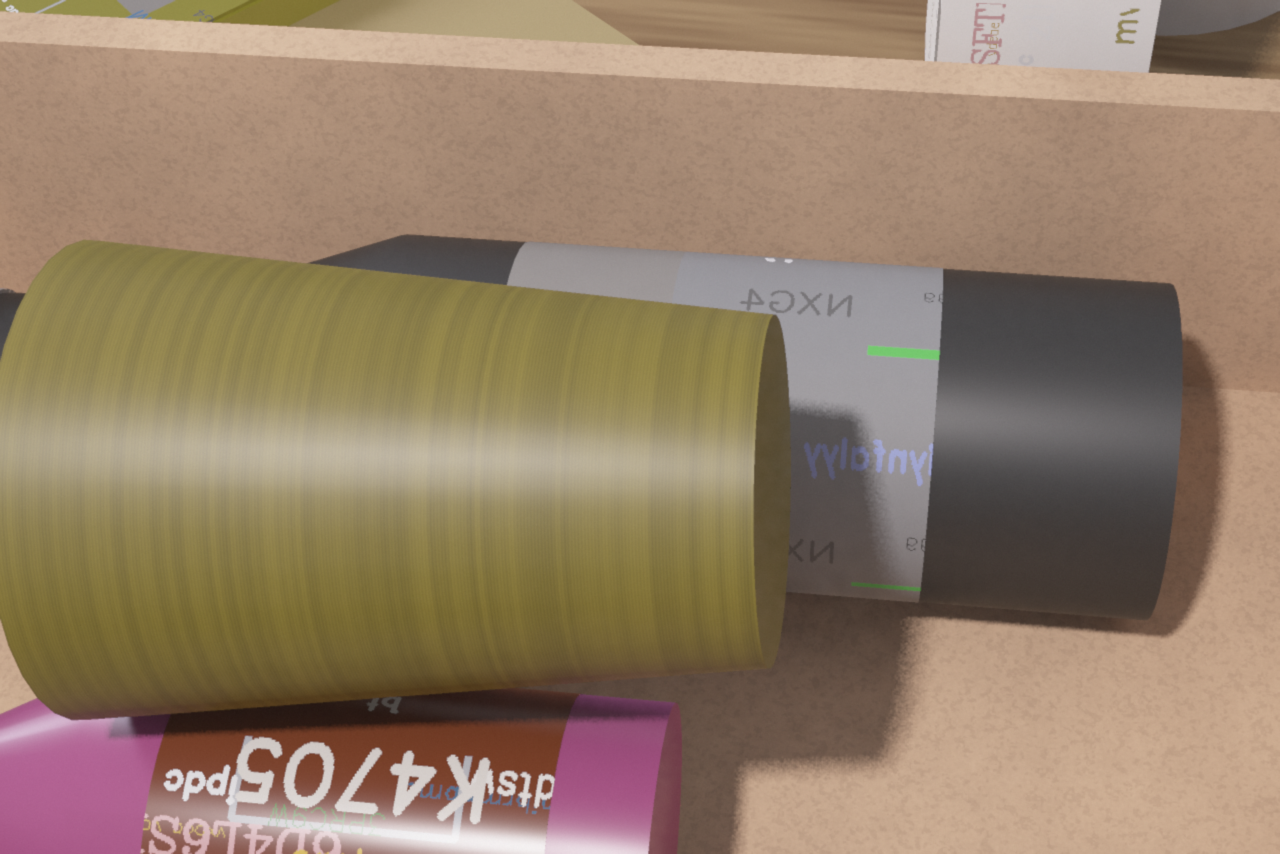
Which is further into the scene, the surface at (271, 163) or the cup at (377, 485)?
the surface at (271, 163)

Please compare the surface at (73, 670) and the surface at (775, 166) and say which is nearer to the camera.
the surface at (73, 670)

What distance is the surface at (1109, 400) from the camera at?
35.9 cm

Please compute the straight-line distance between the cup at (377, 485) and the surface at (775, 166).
14.8 cm

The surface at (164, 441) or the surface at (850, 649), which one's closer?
the surface at (164, 441)

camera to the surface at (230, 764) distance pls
32.4 cm

